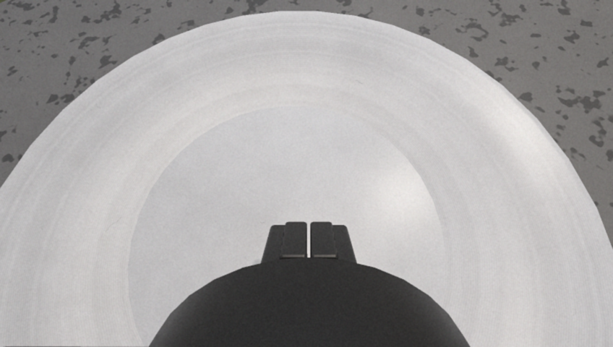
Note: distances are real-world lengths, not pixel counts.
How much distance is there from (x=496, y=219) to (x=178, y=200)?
5.85 inches

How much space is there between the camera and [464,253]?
122mm

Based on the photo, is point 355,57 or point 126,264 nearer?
point 126,264

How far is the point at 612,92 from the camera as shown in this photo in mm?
160

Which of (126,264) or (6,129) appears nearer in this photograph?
(126,264)

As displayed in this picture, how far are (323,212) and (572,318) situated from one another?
0.326 ft

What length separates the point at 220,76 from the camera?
6.30 inches

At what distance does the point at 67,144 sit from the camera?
0.447 ft

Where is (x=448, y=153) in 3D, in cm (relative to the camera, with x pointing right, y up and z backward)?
(7.1, 1.0, -13.8)

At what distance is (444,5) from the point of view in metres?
0.194

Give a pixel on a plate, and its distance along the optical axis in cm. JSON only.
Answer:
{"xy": [298, 148], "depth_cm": 14.8}

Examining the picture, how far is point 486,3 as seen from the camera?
0.194m

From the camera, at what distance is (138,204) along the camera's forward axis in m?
0.138

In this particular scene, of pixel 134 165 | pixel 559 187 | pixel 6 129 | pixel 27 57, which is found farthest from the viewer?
pixel 27 57

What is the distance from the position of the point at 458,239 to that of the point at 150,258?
0.140 meters

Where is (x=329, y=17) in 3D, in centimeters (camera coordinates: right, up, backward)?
(1.4, 9.0, -16.0)

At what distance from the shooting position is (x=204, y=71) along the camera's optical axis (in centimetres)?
15.9

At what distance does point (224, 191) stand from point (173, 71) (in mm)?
76
